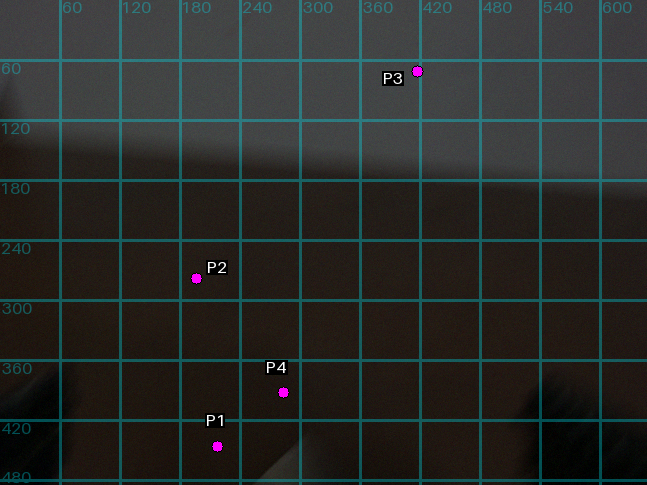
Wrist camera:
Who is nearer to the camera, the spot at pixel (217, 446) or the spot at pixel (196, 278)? spot at pixel (217, 446)
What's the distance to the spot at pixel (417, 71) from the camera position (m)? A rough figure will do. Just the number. 0.56
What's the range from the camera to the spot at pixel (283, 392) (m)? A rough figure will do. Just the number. 0.30
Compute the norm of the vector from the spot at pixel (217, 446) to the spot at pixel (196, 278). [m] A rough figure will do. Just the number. 0.17
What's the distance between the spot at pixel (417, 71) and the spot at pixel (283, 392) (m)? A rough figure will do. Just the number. 0.42
